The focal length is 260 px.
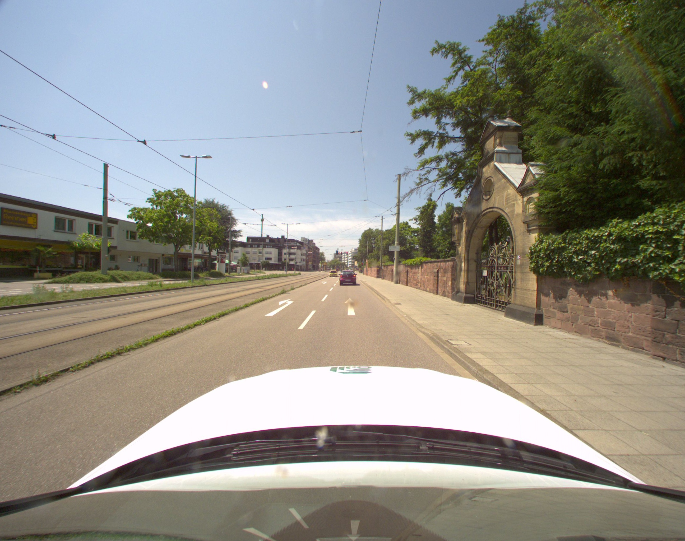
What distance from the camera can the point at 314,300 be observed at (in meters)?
12.5

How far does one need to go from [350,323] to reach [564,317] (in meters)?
5.13

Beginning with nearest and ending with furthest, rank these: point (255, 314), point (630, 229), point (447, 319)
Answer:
point (630, 229) → point (447, 319) → point (255, 314)

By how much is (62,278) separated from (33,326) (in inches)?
1052

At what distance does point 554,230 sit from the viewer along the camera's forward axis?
651 cm

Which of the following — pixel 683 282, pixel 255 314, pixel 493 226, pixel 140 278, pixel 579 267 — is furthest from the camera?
pixel 140 278

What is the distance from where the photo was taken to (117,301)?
11263 mm

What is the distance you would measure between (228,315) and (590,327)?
32.2 ft

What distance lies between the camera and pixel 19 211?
73.0 ft

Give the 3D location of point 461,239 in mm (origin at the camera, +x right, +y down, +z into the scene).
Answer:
(4978, -1251, 11159)

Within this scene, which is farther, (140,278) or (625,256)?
(140,278)

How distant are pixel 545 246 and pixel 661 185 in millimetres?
2103

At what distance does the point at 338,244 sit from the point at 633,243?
62.1 m

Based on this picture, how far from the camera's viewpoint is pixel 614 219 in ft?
17.2

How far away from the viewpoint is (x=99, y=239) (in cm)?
2676

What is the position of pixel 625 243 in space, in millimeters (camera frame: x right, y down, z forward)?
(4753, -437, 4377)

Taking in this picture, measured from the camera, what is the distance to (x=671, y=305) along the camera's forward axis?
3.89 m

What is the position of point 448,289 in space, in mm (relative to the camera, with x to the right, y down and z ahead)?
(5030, 1013, 12699)

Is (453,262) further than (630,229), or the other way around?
(453,262)

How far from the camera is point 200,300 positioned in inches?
474

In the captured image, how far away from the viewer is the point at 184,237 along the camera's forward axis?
107 feet

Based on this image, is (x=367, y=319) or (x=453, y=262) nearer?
(x=367, y=319)

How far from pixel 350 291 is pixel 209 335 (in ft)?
39.2
